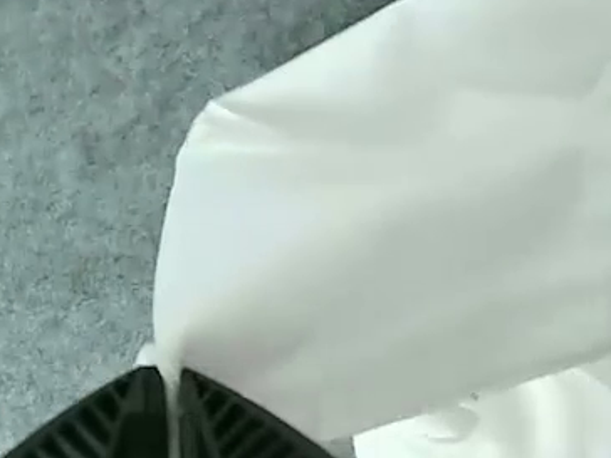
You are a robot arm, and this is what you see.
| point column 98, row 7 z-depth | 27.0 centimetres |
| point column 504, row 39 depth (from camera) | 21.1 centimetres |
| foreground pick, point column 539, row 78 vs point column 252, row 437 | Point column 252, row 437 |
